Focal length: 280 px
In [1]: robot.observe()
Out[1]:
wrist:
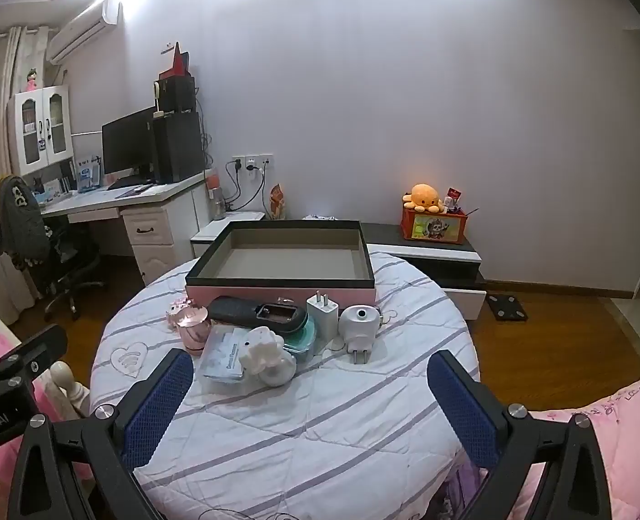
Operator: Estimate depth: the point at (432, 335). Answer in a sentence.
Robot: The distance between the lens and the point at (432, 335) is 351 mm.
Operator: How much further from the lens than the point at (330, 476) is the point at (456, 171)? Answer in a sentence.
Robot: Behind the point at (330, 476), at a greater camera distance, sits the point at (456, 171), by 1194 mm.
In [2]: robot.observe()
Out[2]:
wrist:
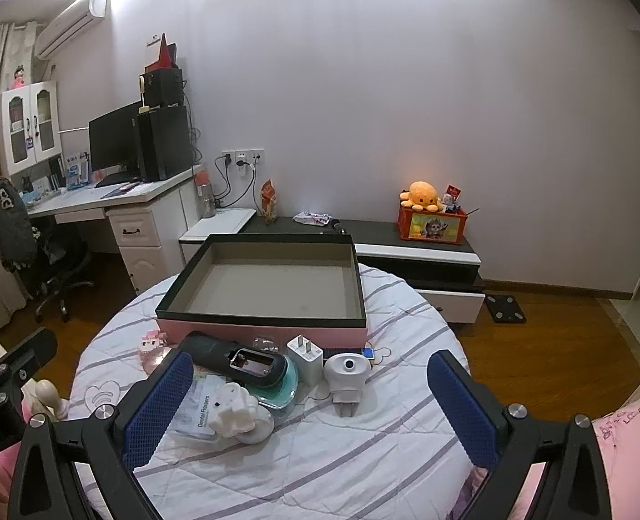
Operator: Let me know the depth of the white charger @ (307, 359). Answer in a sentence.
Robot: The depth of the white charger @ (307, 359) is 285 mm.
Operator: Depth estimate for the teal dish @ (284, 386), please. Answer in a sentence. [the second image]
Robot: The camera sees the teal dish @ (284, 386) at a depth of 268 mm.
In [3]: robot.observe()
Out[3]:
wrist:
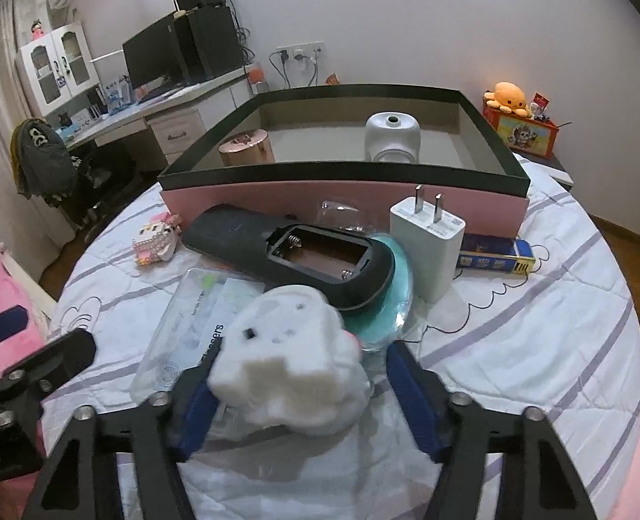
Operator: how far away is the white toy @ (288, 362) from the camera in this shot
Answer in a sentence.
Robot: Relative to the camera, the white toy @ (288, 362) sits at a depth of 80 mm.
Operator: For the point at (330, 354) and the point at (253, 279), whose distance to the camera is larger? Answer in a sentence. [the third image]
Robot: Checking the point at (330, 354) against the point at (253, 279), the farther from the camera turns out to be the point at (253, 279).
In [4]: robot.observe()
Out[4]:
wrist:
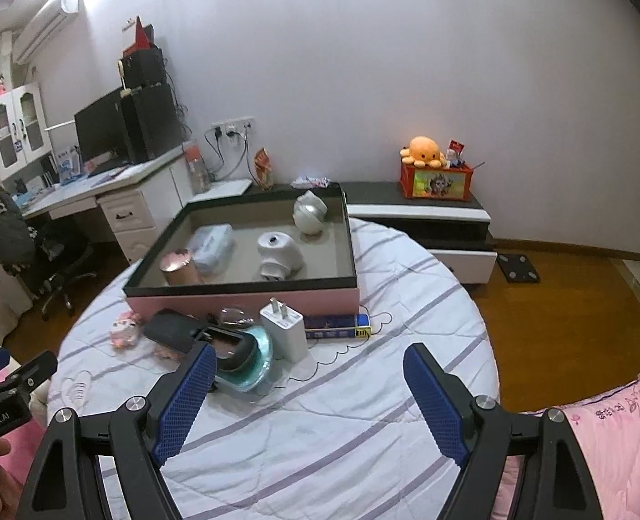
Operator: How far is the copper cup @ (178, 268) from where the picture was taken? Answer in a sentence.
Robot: As far as I can tell, the copper cup @ (178, 268) is 307 mm from the camera.
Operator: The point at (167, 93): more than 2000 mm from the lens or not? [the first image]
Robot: no
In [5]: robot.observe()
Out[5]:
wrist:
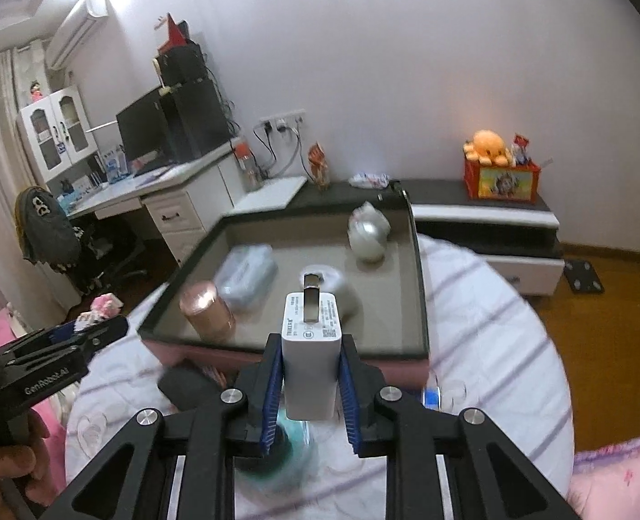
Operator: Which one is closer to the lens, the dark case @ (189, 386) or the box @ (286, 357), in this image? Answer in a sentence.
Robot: From the camera's viewpoint, the closer of the dark case @ (189, 386) and the box @ (286, 357) is the box.
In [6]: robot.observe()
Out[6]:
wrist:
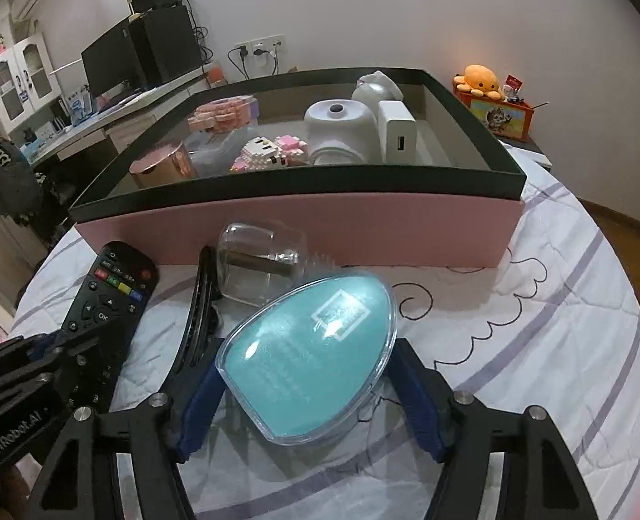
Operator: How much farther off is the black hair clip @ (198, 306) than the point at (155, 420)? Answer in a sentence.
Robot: Seen from the camera, the black hair clip @ (198, 306) lies further off than the point at (155, 420) by about 70 mm.
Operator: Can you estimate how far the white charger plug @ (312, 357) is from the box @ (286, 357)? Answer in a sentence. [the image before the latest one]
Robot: The box @ (286, 357) and the white charger plug @ (312, 357) are 10 mm apart.
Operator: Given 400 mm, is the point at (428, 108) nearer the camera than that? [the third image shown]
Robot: yes
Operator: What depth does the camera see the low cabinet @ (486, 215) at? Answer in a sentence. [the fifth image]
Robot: The low cabinet @ (486, 215) lies at roughly 918 mm from the camera.
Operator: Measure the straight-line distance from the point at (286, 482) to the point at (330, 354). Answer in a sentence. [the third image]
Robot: Measured point to point, the point at (286, 482) and the point at (330, 354) are 73 mm apart.
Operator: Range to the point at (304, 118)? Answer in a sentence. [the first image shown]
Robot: The point at (304, 118) lies at roughly 1366 mm from the camera.
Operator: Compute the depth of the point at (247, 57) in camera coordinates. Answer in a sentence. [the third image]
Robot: The point at (247, 57) is at a depth of 1146 mm.
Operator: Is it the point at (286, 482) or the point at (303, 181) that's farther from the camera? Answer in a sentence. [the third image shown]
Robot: Of the point at (286, 482) and the point at (303, 181), the one with the larger depth is the point at (303, 181).
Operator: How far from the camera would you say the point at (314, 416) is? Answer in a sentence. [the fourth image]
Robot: The distance from the camera to the point at (314, 416) comes out to 208 mm.
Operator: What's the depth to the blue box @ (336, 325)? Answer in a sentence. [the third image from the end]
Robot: The z-distance from the camera to the blue box @ (336, 325) is 276 mm.
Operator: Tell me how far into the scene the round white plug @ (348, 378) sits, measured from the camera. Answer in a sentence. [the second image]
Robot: The round white plug @ (348, 378) has a depth from the camera of 269 mm.
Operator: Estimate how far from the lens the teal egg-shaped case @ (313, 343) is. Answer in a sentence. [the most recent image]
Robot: The image puts the teal egg-shaped case @ (313, 343) at a depth of 89 mm.
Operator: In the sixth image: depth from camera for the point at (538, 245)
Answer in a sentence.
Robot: The point at (538, 245) is at a depth of 138 mm.
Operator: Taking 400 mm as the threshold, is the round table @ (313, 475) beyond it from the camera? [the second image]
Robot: no
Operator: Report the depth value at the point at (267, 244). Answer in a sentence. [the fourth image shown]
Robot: The point at (267, 244) sits 328 mm from the camera.
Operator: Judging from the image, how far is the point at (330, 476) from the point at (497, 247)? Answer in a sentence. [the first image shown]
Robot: The estimated distance from the point at (497, 247) to the point at (330, 476) is 1775 mm.
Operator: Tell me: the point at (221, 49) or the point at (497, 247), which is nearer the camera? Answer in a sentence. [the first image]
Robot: In the comparison between the point at (221, 49) and the point at (497, 247), the closer to the camera is the point at (221, 49).
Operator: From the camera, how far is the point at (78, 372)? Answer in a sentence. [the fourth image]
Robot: The depth of the point at (78, 372) is 233 mm.
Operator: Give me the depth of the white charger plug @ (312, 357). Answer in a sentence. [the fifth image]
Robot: Relative to the camera, the white charger plug @ (312, 357) sits at a depth of 105 mm.
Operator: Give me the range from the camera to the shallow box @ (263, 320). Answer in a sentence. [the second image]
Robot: The depth of the shallow box @ (263, 320) is 324 mm.
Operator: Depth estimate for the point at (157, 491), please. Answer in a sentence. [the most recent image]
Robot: From where the picture was taken, the point at (157, 491) is about 36 mm away.
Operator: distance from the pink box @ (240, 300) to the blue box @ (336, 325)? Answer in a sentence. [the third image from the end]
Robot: As the crow flies, the pink box @ (240, 300) to the blue box @ (336, 325) is 101 mm.
